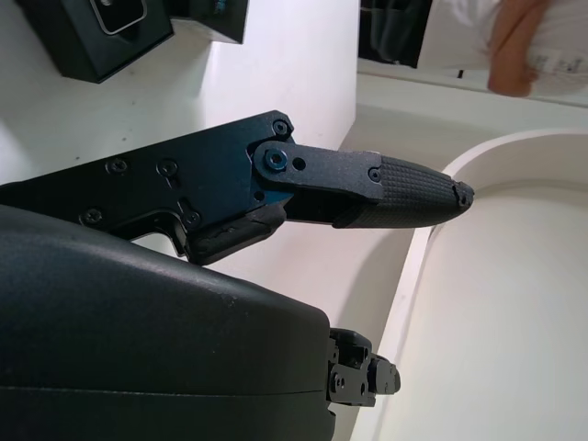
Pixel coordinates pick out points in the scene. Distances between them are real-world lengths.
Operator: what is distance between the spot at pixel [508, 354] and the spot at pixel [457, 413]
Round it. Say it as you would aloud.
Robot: twelve centimetres
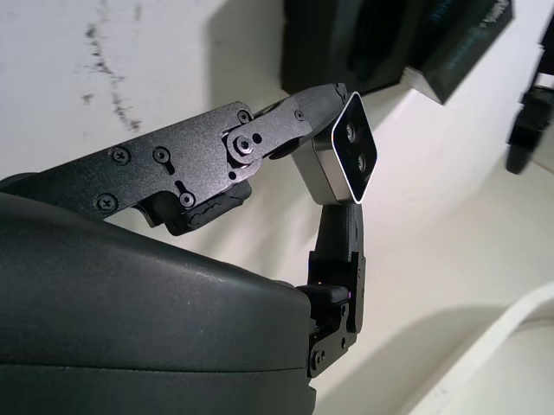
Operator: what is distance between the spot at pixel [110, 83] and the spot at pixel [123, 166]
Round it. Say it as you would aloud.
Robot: twelve centimetres
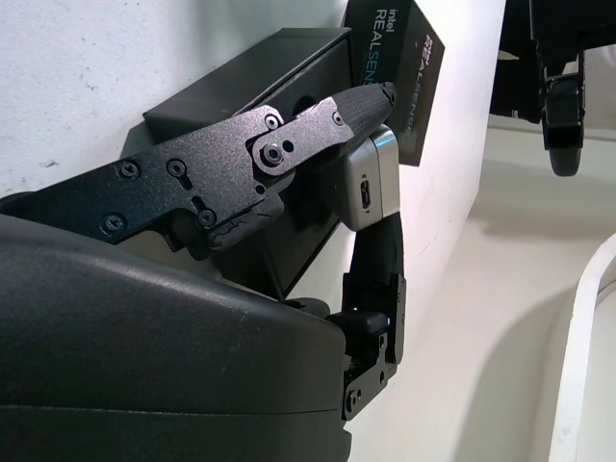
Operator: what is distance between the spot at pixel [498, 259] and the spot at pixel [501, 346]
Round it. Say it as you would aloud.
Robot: twenty-four centimetres
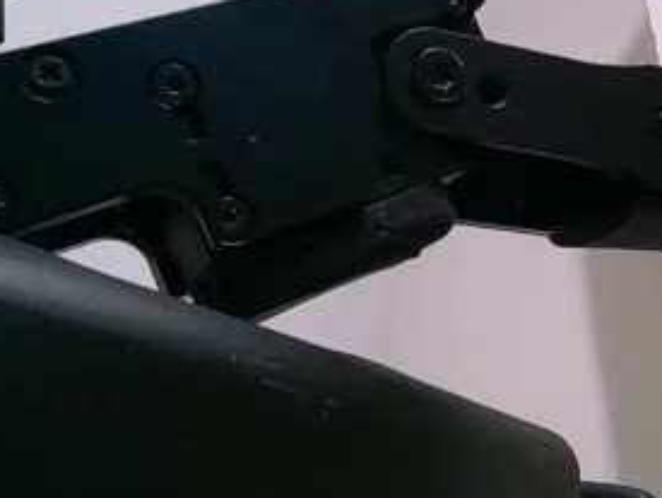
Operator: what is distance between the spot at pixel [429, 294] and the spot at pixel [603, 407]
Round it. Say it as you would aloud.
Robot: twenty-four centimetres
